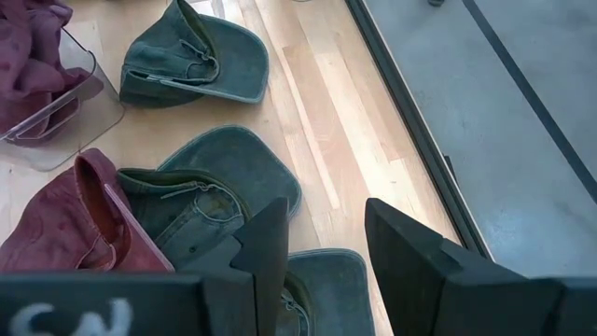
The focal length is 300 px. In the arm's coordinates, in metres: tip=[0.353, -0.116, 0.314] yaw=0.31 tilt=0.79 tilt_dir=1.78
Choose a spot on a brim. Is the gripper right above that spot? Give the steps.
Brim: pixel (229, 153)
Going straight down, the gripper lands at: (281, 281)
Offset right in the picture ≈ -0.078 m
Offset up in the picture ≈ 0.162 m
Picture right, in the arm's axes = (cos(yaw), sin(yaw)) = (cos(0.31), sin(0.31)) = (0.952, 0.305)
Picture up, in the arm's axes = (-sin(yaw), cos(yaw)) = (-0.305, 0.952)
Move = offset right × picture right + offset up × picture up = -0.078 × (0.952, 0.305) + 0.162 × (-0.305, 0.952) = (-0.124, 0.130) m
New position = tip + move = (0.353, -0.116) + (-0.124, 0.130) = (0.229, 0.014) m
Distance to move = √((-0.124)² + 0.130²) = 0.180 m
Lined up (within 0.02 m)? 0.180 ≥ 0.02, so no
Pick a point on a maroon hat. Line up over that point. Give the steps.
Maroon hat: pixel (79, 232)
Going straight down, the gripper lands at: (281, 281)
Offset right in the picture ≈ -0.258 m
Offset up in the picture ≈ 0.052 m
Picture right, in the arm's axes = (cos(yaw), sin(yaw)) = (cos(0.31), sin(0.31)) = (0.952, 0.305)
Picture up, in the arm's axes = (-sin(yaw), cos(yaw)) = (-0.305, 0.952)
Move = offset right × picture right + offset up × picture up = -0.258 × (0.952, 0.305) + 0.052 × (-0.305, 0.952) = (-0.261, -0.029) m
New position = tip + move = (0.353, -0.116) + (-0.261, -0.029) = (0.092, -0.145) m
Distance to move = √((-0.261)² + (-0.029)²) = 0.263 m
Already lined up (within 0.02 m)? 0.263 ≥ 0.02, so no
